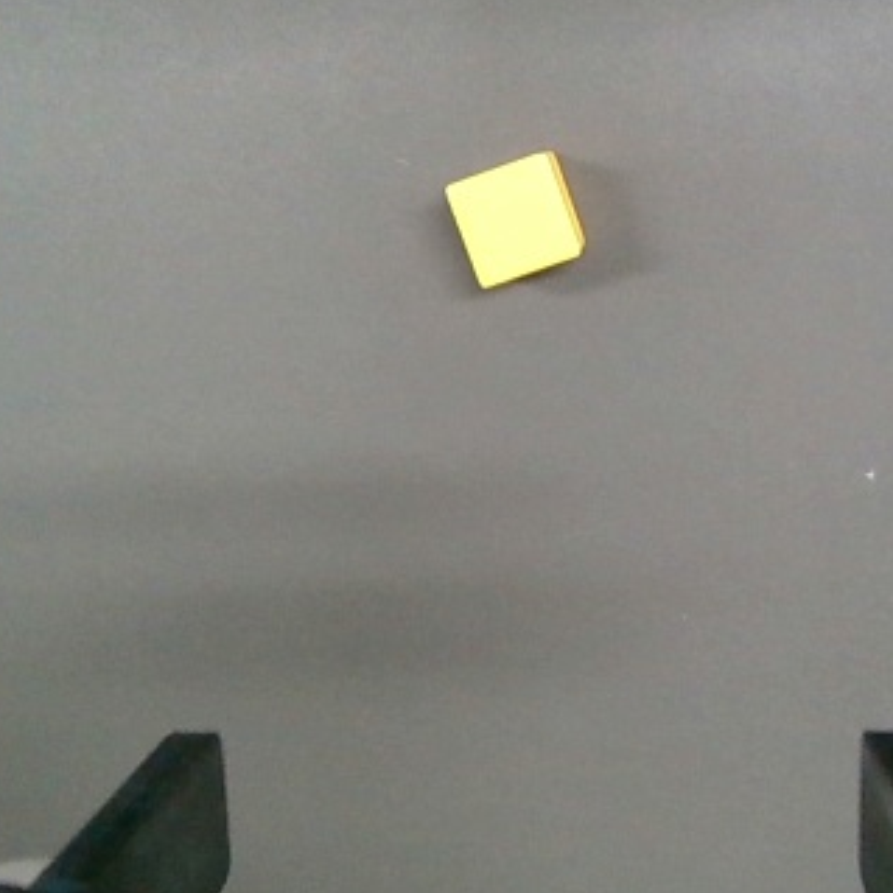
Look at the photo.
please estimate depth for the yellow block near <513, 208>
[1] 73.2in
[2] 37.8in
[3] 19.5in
[3] 19.5in
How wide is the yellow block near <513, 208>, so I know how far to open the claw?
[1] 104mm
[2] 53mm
[2] 53mm
